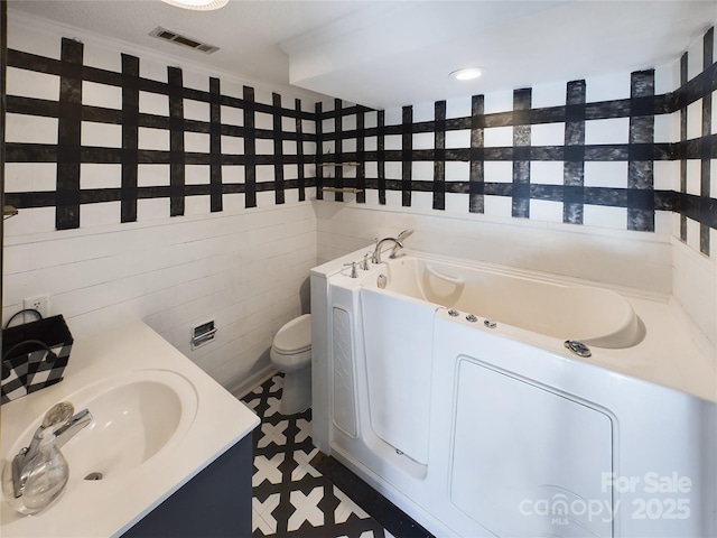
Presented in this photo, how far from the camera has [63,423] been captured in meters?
0.94

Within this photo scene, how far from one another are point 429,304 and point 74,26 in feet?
6.69

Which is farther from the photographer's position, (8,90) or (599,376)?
(8,90)

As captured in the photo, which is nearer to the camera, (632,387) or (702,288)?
(632,387)

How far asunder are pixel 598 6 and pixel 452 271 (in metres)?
1.49

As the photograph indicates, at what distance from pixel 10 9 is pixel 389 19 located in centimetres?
152

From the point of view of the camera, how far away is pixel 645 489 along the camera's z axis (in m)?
1.07

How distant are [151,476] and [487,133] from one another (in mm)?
2306

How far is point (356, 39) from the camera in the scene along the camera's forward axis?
1.50 meters

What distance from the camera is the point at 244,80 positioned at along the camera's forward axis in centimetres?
229

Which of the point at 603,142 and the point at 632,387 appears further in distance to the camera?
the point at 603,142

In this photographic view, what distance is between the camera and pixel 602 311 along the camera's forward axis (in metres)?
1.76

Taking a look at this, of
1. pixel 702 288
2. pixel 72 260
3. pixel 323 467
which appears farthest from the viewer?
pixel 323 467

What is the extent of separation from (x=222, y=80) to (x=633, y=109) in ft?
7.68

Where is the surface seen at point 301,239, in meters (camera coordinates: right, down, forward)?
(-0.49, -0.26, 2.92)

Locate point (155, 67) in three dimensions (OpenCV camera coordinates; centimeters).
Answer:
(-111, -109, 182)

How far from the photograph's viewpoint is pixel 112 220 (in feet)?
5.65

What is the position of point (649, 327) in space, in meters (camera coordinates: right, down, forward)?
(1.26, 0.26, 1.46)

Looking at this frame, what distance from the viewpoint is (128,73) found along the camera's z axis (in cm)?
172

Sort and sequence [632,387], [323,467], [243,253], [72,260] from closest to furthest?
[632,387] → [72,260] → [323,467] → [243,253]

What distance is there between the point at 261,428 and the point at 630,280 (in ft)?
7.66

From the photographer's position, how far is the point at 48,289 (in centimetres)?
152

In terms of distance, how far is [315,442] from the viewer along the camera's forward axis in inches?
81.0
